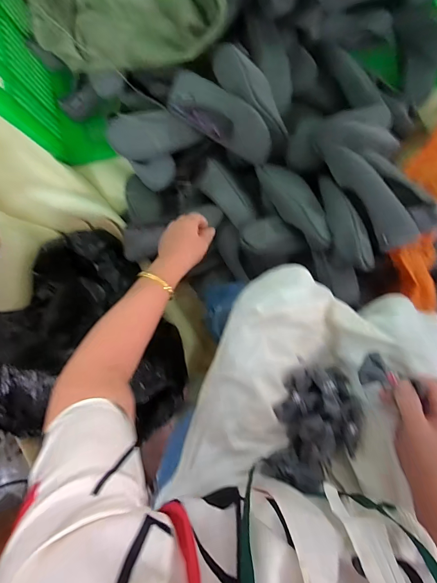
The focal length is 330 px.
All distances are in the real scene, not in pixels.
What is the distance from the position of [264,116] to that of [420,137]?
37.4 centimetres

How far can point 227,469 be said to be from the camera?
0.434m

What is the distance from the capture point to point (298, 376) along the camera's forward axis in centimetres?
43.8

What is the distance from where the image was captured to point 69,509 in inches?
8.96

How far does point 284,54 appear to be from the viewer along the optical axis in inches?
28.65

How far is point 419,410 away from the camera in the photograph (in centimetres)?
37.7

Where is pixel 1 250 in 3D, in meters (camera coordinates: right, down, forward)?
(-0.447, -0.085, 0.676)

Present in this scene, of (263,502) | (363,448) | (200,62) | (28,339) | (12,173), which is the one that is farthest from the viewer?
(12,173)

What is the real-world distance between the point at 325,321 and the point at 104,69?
27.81 inches

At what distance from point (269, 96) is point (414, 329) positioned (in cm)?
52.5

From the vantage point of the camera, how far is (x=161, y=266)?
484 millimetres

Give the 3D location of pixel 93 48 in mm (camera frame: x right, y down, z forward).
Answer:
(-265, -516, 696)

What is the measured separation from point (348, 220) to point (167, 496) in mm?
545

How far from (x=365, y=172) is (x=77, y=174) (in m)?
0.698

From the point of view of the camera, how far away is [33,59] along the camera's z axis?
2.432ft

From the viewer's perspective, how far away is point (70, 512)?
0.226 metres

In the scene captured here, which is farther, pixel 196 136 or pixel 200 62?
pixel 196 136

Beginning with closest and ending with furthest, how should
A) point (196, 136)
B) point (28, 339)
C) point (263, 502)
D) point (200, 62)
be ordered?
point (263, 502) < point (28, 339) < point (200, 62) < point (196, 136)

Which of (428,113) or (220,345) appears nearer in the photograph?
(220,345)

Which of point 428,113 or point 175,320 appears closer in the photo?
point 175,320

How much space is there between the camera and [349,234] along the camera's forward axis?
1.954 ft

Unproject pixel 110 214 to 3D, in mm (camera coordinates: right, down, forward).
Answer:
(-263, -187, 798)

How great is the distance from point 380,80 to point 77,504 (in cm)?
102.5
